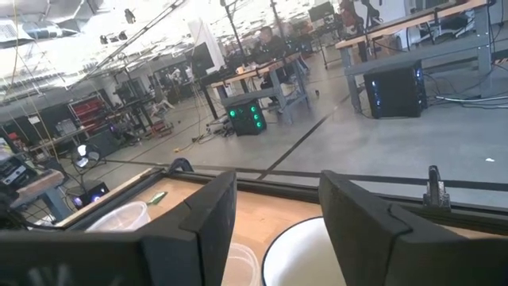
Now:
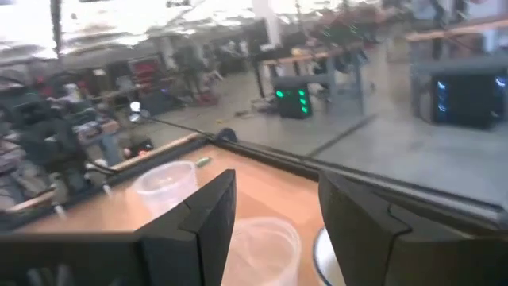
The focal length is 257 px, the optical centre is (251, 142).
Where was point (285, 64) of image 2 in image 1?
[232, 84]
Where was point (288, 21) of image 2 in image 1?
[228, 42]
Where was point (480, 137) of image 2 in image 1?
[414, 123]
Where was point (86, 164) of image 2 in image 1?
[25, 228]
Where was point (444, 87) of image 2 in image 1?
[375, 84]
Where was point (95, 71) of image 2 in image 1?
[30, 120]
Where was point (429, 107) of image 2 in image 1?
[367, 104]
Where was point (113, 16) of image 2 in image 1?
[42, 59]
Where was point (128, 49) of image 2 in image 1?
[65, 91]
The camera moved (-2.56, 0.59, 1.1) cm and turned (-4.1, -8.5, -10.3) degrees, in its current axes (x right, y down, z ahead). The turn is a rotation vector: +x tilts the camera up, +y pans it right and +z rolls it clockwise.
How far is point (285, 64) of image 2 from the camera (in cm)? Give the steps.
Same point in image 1: (232, 84)
Lens distortion: small
Without the rotation = (232, 84) rotated by (4.1, 8.5, 10.3) degrees = (283, 65)
Shift in x = 283 - 285 = -2 px, too small to triangulate
Estimated depth ~ 346.4 cm
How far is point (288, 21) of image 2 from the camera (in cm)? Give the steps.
Same point in image 1: (228, 42)
Lens distortion: small
Without the rotation = (228, 42) rotated by (4.1, 8.5, 10.3) degrees = (286, 21)
Shift in x = 286 - 288 = -2 px, too small to triangulate
Estimated depth ~ 326.0 cm
